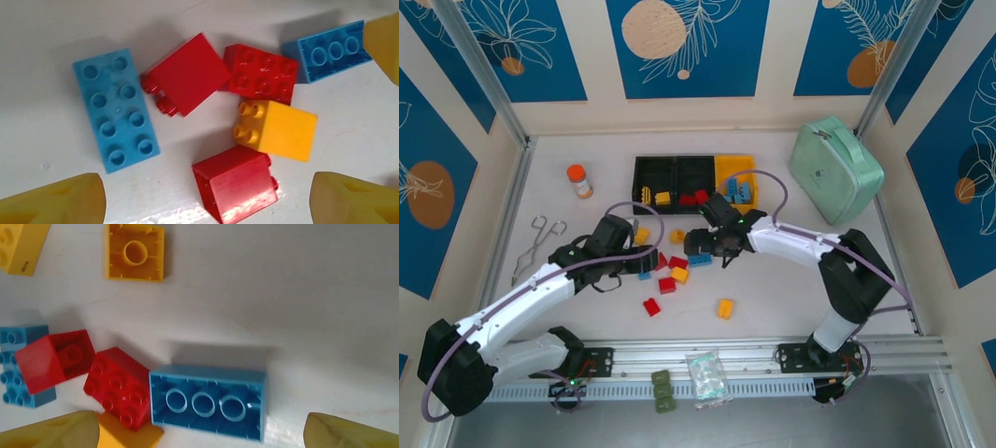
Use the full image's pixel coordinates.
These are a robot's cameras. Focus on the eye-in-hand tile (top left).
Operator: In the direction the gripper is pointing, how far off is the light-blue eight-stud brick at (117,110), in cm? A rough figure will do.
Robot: 8 cm.
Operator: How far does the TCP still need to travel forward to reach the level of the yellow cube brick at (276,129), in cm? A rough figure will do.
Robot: 9 cm.
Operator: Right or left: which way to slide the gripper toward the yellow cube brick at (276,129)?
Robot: Right.
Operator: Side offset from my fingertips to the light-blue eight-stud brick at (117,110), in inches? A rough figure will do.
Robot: 2 in left.
